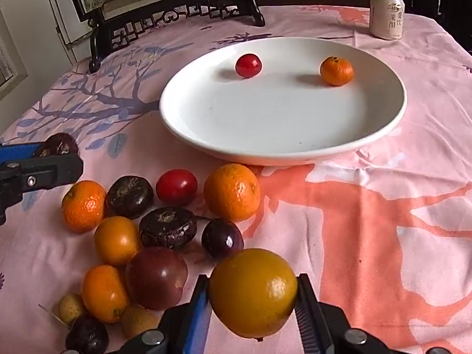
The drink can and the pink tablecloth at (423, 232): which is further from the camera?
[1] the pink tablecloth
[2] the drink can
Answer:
2
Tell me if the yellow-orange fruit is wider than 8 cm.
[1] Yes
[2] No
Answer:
2
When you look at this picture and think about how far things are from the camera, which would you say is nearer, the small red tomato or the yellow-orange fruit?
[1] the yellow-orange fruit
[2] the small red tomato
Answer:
1
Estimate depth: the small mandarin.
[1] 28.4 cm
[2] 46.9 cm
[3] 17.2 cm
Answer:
1
